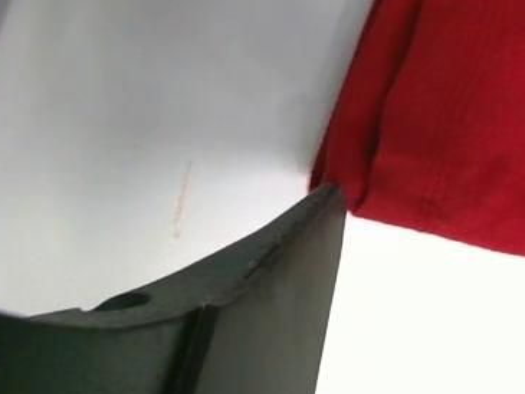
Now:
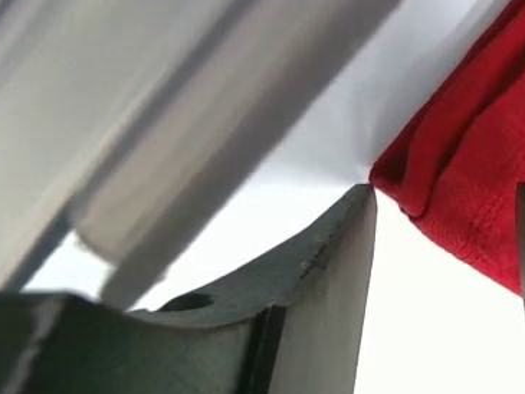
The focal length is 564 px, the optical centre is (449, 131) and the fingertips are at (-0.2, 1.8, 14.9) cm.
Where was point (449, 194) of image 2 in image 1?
[388, 175]
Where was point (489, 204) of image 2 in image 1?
[436, 175]
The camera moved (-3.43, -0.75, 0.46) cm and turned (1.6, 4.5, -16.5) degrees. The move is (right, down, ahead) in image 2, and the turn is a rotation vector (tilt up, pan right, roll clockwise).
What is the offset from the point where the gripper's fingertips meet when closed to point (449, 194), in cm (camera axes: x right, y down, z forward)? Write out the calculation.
In image 1: (388, 175)
Lens distortion: small
Without the rotation = (388, 175) rotated by (-1.6, -4.5, 16.5) degrees = (331, 165)
Disparity in x = 331 − 449 = -118 px
Pixels from centre = 331 − 449 = -118 px
Depth = (focal length × move right − pixels from centre × move ahead) / disparity = (564 × (-3.43) − (-118) × 0.46) / (-118) = (-1934.52 − (-54.28)) / (-118) = -1880.24 / (-118) = 15.9 cm
Right of the camera = (x − centre x) × depth / focal length = (449 − 449) × 15.9 / 564 = 0.0 cm
Down from the camera = (y − centre y) × depth / focal length = (194 − 131) × 15.9 / 564 = 1.8 cm
Offset = (right, down, depth) − fingertips = (0.0, 1.8, 15.9) − (-0.2, 1.8, 14.9) = (0.2, 0.0, 1.0) cm
Between the fingers? maybe
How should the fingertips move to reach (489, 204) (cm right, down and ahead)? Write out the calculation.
In image 1: (436, 175)
Lens distortion: small
Without the rotation = (436, 175) rotated by (-1.6, -4.5, 16.5) degrees = (378, 179)
Disparity in x = 378 − 489 = -111 px
Pixels from centre = 378 − 449 = -71 px
Depth = (focal length × move right − pixels from centre × move ahead) / disparity = (564 × (-3.43) − (-71) × 0.46) / (-111) = (-1934.52 − (-32.66)) / (-111) = -1901.86 / (-111) = 17.1 cm
Right of the camera = (x − centre x) × depth / focal length = (489 − 449) × 17.1 / 564 = 1.2 cm
Down from the camera = (y − centre y) × depth / focal length = (204 − 131) × 17.1 / 564 = 2.2 cm
Offset = (right, down, depth) − fingertips = (1.2, 2.2, 17.1) − (-0.2, 1.8, 14.9) = (1.4, 0.4, 2.2) cm
Between the fingers? no
